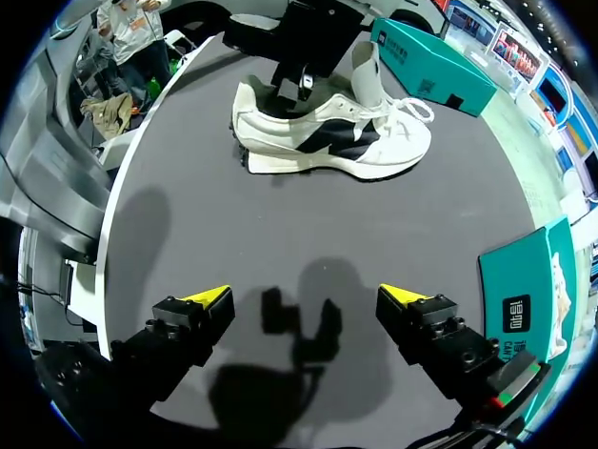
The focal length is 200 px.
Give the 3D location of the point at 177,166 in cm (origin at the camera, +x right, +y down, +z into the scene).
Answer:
(-19.8, -9.2, 27.5)

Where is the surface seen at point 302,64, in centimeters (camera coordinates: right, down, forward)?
(0.2, -14.9, 14.6)

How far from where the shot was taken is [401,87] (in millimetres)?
380

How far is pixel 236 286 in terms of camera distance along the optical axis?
218 mm

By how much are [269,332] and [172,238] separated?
173 millimetres

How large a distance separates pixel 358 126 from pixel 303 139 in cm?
6.8

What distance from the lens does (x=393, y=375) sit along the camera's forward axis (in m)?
0.178

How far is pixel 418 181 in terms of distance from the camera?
274mm

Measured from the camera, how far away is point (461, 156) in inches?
11.94

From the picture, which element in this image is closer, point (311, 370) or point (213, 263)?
point (311, 370)

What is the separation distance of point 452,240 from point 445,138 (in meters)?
0.235

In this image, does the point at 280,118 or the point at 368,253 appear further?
the point at 368,253

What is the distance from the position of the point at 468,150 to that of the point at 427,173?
0.189 metres

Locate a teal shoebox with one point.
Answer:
(520, 294)

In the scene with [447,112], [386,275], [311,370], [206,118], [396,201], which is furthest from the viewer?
[447,112]

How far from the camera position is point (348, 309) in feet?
0.692

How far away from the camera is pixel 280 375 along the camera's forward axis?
0.597ft

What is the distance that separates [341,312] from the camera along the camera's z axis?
8.26 inches
